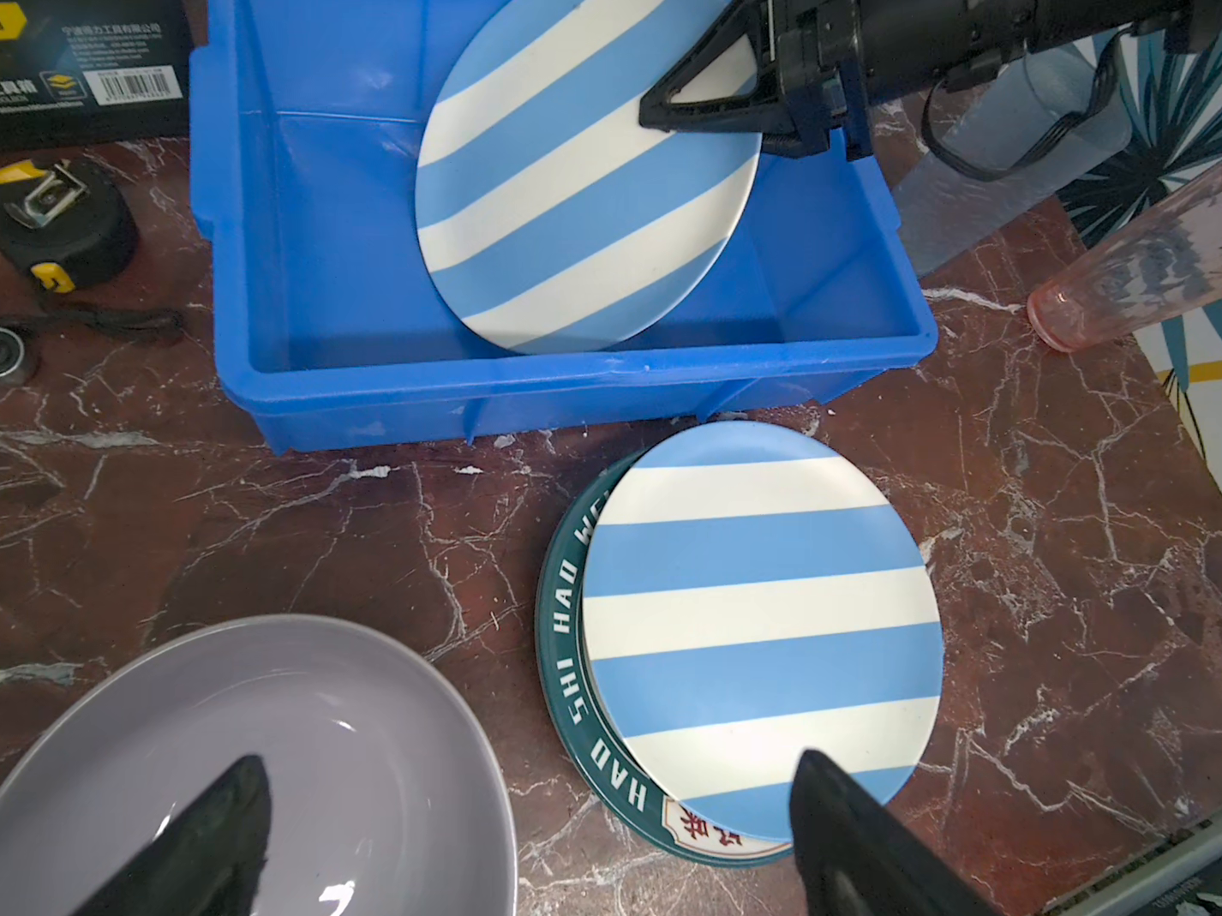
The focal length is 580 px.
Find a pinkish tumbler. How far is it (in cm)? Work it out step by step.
Location: (1213, 261)
Endpoints: (1151, 208), (1191, 309)
Span in the image = √((1191 − 1151)² + (309 − 208)²) = 109 px
True span ≈ 7.7 cm
Depth = focal length × true span / span in the image = 580 × 7.7 / 109 = 41.0 cm
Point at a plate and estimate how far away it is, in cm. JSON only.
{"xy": [762, 636], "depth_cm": 31.6}
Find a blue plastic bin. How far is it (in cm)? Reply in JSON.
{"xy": [344, 26], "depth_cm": 32.7}
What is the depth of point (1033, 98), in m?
0.35
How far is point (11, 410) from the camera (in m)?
0.28
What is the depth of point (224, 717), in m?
0.24
